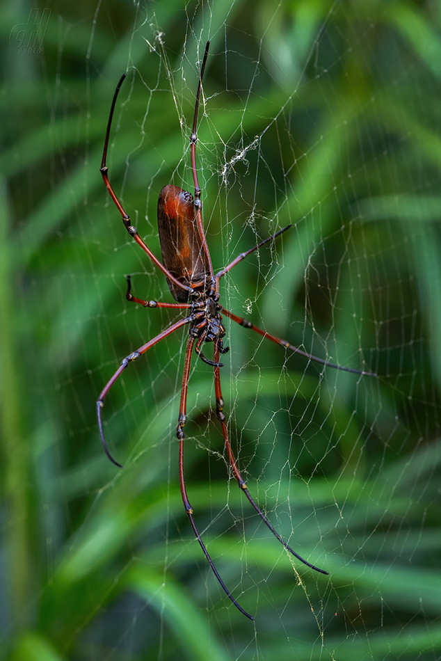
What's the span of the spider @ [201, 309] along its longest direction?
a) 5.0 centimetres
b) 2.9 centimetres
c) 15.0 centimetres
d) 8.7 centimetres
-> c
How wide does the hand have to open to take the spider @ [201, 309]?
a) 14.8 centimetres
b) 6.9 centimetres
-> b
